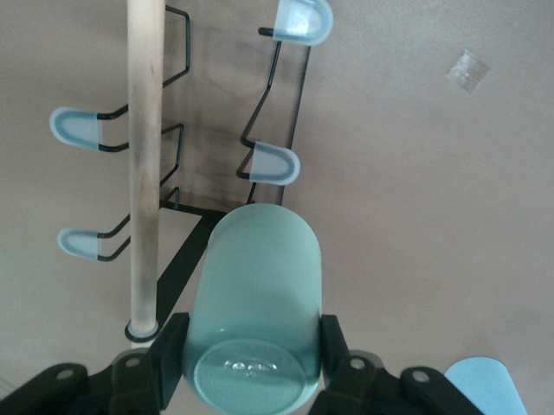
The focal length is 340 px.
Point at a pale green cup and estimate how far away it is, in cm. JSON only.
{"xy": [251, 354], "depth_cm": 12.6}
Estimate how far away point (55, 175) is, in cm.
35.0
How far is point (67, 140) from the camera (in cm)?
16.7
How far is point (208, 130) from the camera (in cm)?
31.5
